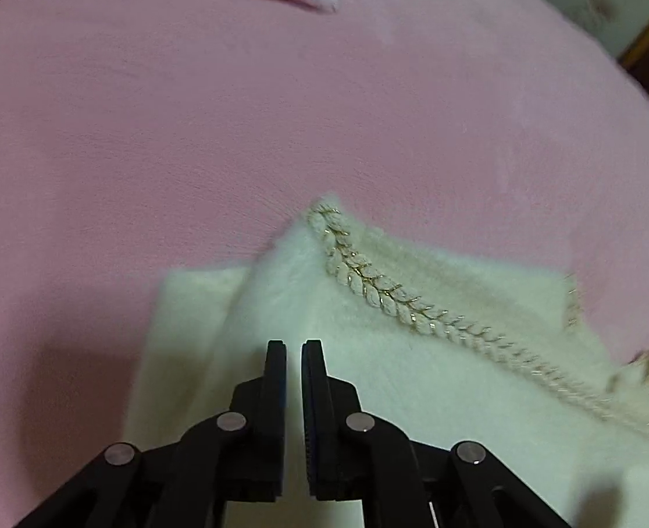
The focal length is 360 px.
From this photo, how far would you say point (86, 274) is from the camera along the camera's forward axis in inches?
6.30

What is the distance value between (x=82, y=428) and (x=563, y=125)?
0.560 meters

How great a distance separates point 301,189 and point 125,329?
0.426 feet

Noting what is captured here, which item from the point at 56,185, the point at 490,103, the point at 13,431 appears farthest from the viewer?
the point at 490,103

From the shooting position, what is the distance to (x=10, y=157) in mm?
162

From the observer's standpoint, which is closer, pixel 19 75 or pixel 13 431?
pixel 13 431

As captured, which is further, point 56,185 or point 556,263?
point 556,263

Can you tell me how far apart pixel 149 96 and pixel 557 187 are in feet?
1.231

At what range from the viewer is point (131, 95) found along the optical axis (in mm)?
205

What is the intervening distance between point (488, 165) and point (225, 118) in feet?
0.713

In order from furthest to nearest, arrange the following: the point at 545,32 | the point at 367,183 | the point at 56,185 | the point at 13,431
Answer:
1. the point at 545,32
2. the point at 367,183
3. the point at 56,185
4. the point at 13,431

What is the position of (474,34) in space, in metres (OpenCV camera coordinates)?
(0.219, -0.318, 0.397)

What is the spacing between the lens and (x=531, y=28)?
0.511m

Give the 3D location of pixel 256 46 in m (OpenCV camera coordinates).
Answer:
(-0.053, -0.182, 0.257)

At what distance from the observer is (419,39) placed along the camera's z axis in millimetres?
339

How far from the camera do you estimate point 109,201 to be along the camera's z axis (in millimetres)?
177

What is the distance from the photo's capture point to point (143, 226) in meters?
0.179

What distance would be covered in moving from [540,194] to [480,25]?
1.060 ft

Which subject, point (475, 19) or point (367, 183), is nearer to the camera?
point (367, 183)

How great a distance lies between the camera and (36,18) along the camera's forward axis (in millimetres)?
204

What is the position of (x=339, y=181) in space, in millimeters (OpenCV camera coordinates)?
(10, -53, 227)

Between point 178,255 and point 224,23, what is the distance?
0.224m

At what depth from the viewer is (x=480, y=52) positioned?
37.4 centimetres
